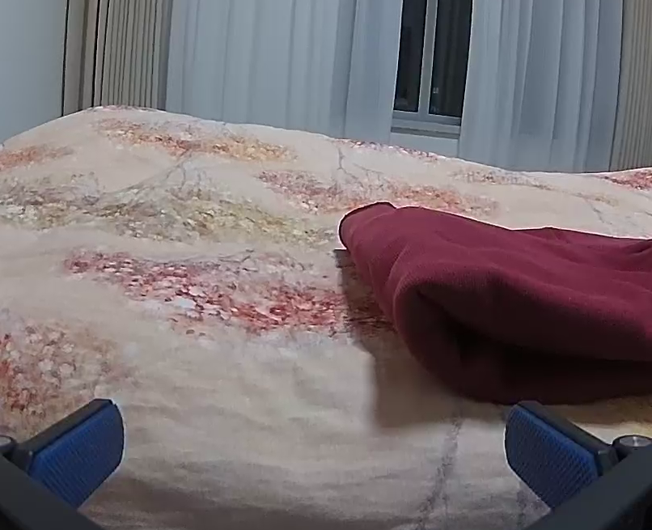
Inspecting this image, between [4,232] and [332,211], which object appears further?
[332,211]

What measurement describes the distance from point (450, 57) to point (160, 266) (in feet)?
11.60

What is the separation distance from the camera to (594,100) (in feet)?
9.55

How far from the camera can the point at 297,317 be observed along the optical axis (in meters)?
0.36

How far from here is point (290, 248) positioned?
502 mm

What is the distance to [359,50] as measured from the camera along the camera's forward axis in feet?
9.30

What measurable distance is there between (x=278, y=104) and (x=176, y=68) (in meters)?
0.55

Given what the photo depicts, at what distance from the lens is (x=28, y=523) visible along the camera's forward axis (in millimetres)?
68

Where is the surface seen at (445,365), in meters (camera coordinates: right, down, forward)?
(0.055, 0.046, 0.272)

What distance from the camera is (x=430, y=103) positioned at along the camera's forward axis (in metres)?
3.66

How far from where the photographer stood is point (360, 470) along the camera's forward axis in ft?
0.77

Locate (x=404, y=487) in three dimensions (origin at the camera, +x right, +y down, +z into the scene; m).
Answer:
(0.031, 0.088, 0.226)

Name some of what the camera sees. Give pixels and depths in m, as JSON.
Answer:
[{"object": "floral bedspread", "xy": [67, 281], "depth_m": 0.329}, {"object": "dark red garment", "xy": [536, 314], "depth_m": 0.265}]

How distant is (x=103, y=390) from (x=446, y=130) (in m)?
3.17

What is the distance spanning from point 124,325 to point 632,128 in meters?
3.26

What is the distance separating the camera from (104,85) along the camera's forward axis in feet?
9.07

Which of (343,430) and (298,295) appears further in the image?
(298,295)

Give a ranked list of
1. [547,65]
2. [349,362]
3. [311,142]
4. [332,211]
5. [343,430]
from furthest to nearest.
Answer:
[547,65]
[311,142]
[332,211]
[349,362]
[343,430]
